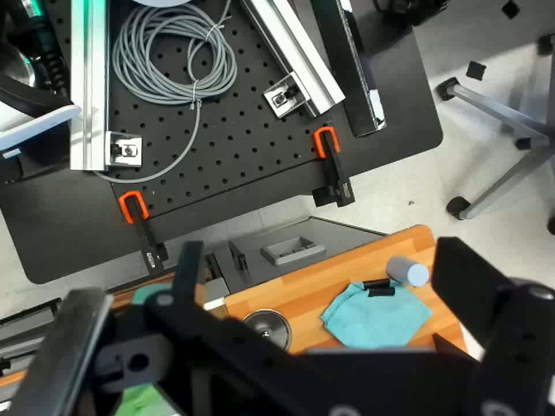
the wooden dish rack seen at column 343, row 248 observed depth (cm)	No wooden dish rack visible
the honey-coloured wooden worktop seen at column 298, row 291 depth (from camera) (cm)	76.3
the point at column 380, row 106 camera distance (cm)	60.8
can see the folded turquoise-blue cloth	Yep
